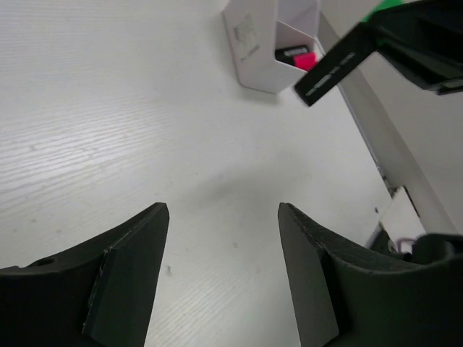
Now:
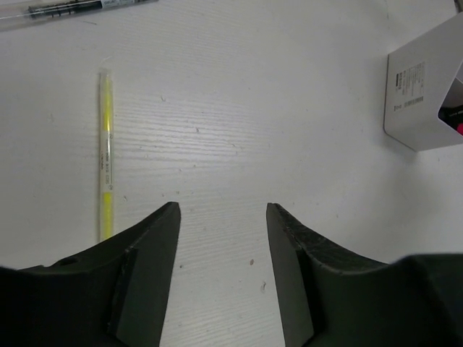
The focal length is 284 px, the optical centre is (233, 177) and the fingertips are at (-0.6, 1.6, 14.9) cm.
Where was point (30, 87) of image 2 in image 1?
out of view
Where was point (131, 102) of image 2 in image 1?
out of view
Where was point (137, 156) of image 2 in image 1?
out of view
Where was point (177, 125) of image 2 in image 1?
[3, 150]
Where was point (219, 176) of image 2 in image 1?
[78, 186]
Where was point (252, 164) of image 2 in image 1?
[113, 161]
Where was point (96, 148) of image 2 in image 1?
out of view
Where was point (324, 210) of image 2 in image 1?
[205, 176]
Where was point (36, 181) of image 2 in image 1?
out of view
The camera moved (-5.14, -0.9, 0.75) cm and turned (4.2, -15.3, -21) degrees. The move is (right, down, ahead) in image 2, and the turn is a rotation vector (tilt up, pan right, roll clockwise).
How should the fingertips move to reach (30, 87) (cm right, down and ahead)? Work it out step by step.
Same point in image 1: out of view, so can't triangulate
Depth ≈ 20.3 cm
Right of the camera ≈ -14.7 cm
Down from the camera ≈ -6.5 cm
Offset = (right, down, depth) - fingertips = (-14.7, -6.5, 20.3) - (-0.6, 1.6, 14.9) = (-14.1, -8.1, 5.4) cm
If I closed now, would that point be between the fingertips? no
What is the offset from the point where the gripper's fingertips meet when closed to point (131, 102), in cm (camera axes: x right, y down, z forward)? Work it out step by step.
Same point in image 1: out of view, so can't triangulate
Depth ≈ 23.7 cm
Right of the camera = (x - centre x) * depth / focal length = (131 - 233) * 23.7 / 284 = -8.5 cm
Down from the camera = (y - centre y) * depth / focal length = (102 - 177) * 23.7 / 284 = -6.3 cm
Offset = (right, down, depth) - fingertips = (-8.5, -6.3, 23.7) - (-0.6, 1.6, 14.9) = (-7.9, -7.9, 8.8) cm
If I closed now, would that point be between the fingertips? no
